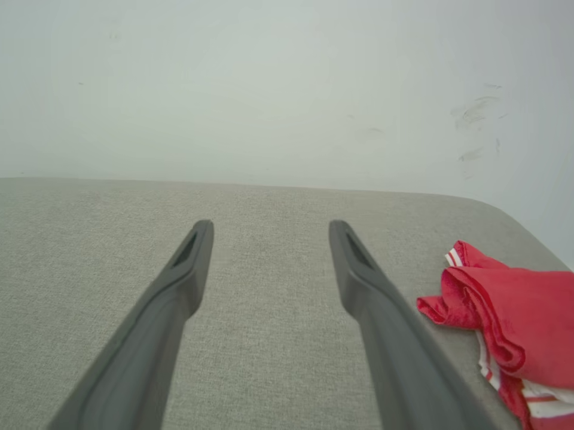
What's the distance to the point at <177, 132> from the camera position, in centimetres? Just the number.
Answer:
65.0
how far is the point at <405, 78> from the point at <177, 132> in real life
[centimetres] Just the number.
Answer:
49.1
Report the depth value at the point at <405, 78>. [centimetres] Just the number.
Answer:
57.6
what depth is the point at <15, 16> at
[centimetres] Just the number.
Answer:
55.2
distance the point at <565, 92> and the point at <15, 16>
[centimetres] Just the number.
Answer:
113.2
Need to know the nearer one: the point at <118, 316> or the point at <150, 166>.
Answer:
point at <118, 316>
